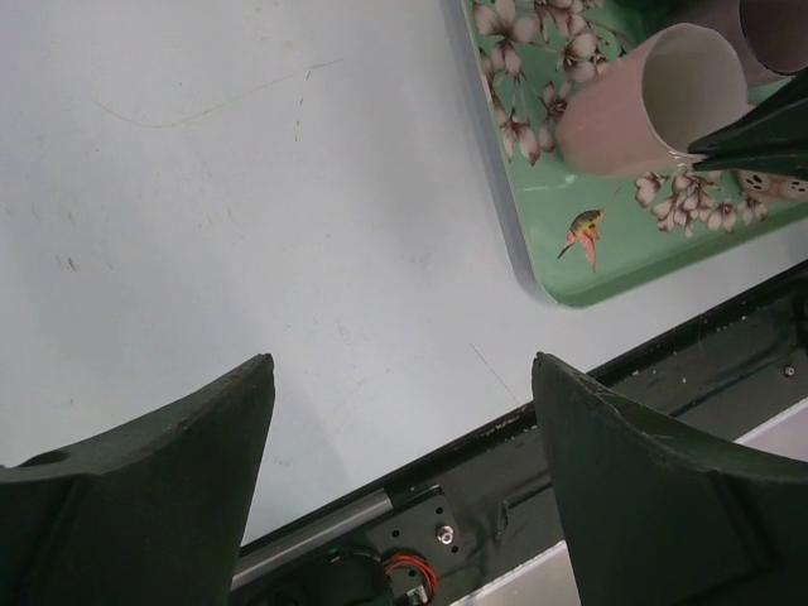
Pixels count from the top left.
The straight-line distance between the gripper tips and the mauve mug at (677,89) is 12.8 inches.
The separation between the fingertips and the tray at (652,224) measures 14.9 inches.
